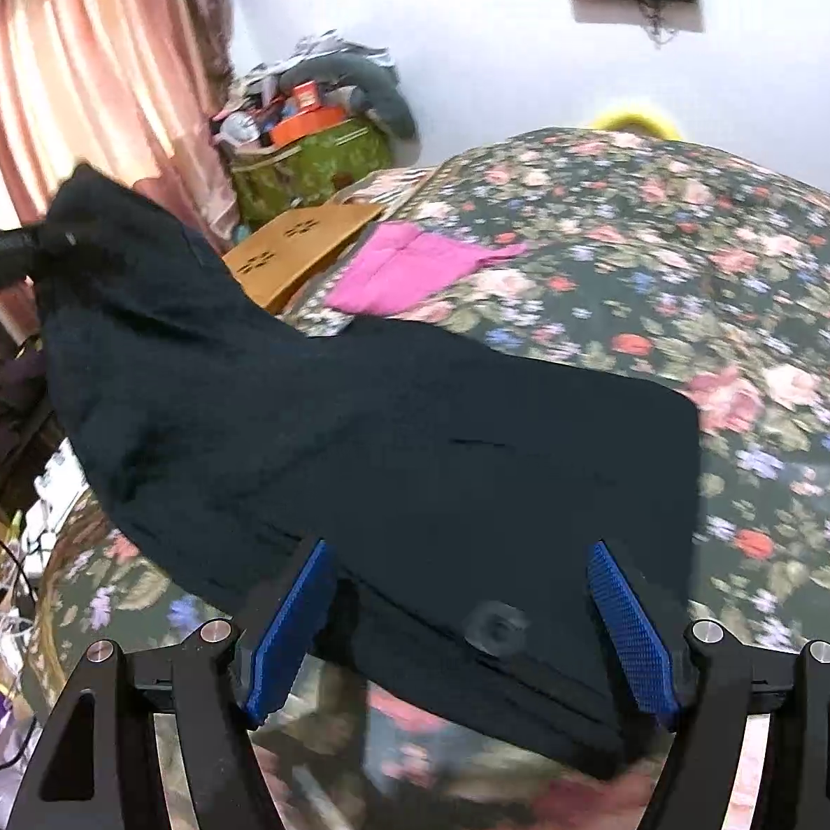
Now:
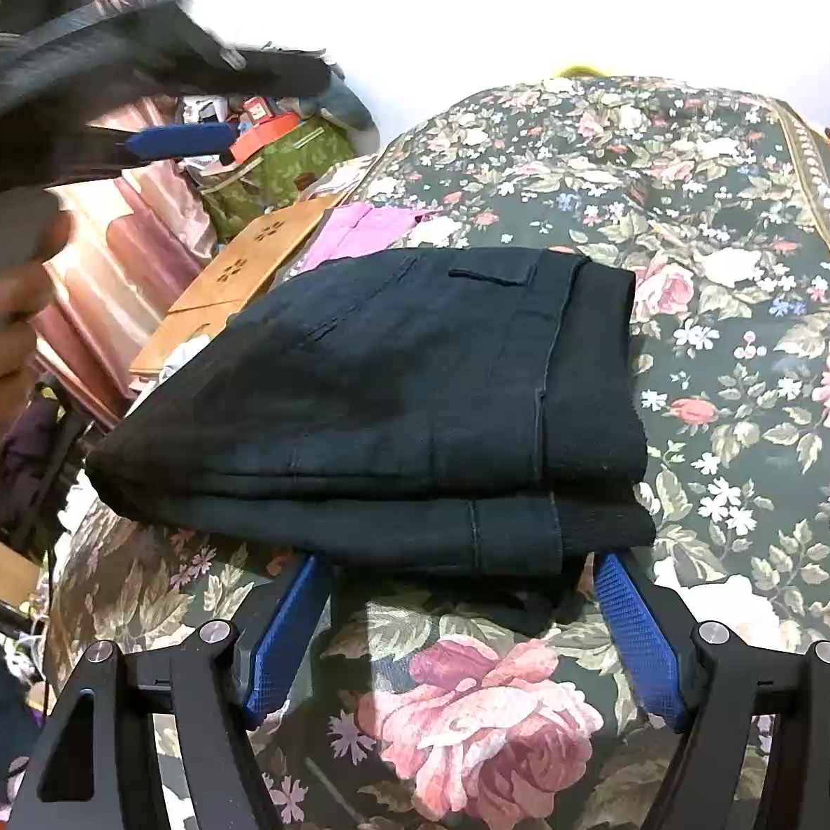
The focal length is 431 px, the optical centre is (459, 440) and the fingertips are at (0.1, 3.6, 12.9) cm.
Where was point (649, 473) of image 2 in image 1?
[708, 599]
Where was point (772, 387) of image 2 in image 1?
[822, 528]
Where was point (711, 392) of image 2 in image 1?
[770, 526]
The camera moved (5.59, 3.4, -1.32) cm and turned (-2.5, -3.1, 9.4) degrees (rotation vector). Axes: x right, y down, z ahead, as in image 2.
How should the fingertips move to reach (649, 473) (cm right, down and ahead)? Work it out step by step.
Same point in image 1: (708, 599)
Lens distortion: too large to triangulate
Depth by eye ≈ 16.8 cm
Right of the camera ≈ 8.0 cm
Down from the camera ≈ 1.4 cm
Offset = (right, down, depth) - fingertips = (8.0, 1.4, 16.8) - (0.1, 3.6, 12.9) = (7.9, -2.2, 3.9) cm
Would closing now pinch that exact spot? no
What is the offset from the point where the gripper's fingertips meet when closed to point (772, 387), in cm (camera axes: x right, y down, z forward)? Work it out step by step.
Same point in image 1: (822, 528)
Lens distortion: too large to triangulate
Depth by eye ≈ 17.3 cm
Right of the camera ≈ 15.7 cm
Down from the camera ≈ -2.7 cm
Offset = (right, down, depth) - fingertips = (15.7, -2.7, 17.3) - (0.1, 3.6, 12.9) = (15.6, -6.3, 4.4) cm
Would closing now pinch that exact spot? no
